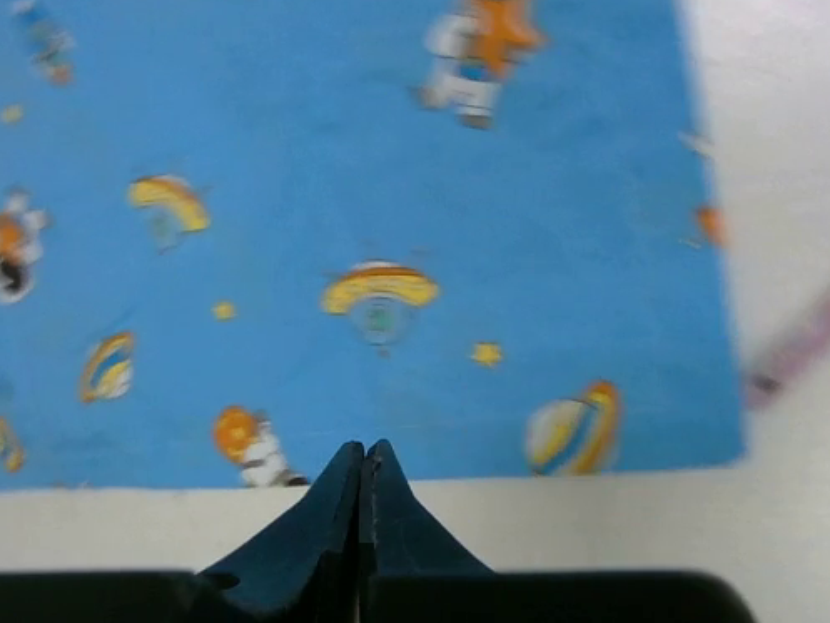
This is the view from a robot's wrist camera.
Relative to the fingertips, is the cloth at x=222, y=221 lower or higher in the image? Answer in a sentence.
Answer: The cloth at x=222, y=221 is higher in the image.
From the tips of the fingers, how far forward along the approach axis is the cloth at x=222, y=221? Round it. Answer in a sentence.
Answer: Along the gripper's pointing direction, the cloth at x=222, y=221 lies ahead of the fingertips by 0.19 meters.
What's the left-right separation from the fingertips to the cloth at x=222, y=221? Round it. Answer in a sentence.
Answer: Centering the tool tip on the cloth at x=222, y=221 calls for a sideways translation of 0.08 meters left.
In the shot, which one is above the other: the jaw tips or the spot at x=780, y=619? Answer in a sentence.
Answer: In the shot, the jaw tips are above the spot at x=780, y=619.
